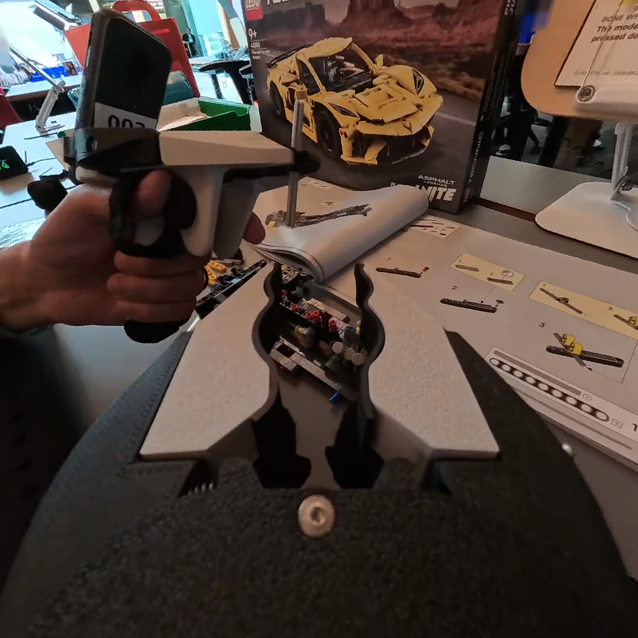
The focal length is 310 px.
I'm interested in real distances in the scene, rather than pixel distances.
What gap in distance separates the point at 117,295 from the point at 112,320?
0.030 meters

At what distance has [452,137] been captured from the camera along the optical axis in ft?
1.135

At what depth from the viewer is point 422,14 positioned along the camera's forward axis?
29.9 centimetres

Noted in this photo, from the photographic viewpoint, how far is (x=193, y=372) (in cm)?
8.1

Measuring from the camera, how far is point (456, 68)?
12.06 inches

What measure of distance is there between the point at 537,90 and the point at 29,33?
5382mm

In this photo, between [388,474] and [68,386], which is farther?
[68,386]

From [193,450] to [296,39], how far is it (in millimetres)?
535

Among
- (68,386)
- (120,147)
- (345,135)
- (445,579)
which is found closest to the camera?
(445,579)

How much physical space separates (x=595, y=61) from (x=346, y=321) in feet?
1.020

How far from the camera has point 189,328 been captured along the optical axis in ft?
0.952

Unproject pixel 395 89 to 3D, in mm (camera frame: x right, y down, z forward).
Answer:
(91, -275, 357)

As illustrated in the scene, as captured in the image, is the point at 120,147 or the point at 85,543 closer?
the point at 85,543

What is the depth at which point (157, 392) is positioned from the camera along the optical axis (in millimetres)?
76

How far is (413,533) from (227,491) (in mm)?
30

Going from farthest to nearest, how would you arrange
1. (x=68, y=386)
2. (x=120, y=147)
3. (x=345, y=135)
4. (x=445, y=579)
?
1. (x=345, y=135)
2. (x=68, y=386)
3. (x=120, y=147)
4. (x=445, y=579)

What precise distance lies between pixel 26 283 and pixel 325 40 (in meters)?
0.427

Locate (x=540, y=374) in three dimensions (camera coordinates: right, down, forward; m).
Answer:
(0.156, 0.038, 0.223)

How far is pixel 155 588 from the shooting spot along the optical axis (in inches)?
1.78

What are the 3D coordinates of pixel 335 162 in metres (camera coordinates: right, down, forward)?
(0.025, -0.248, 0.479)

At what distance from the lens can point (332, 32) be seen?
369 mm

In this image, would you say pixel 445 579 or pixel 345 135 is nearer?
pixel 445 579

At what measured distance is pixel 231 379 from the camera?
80 mm
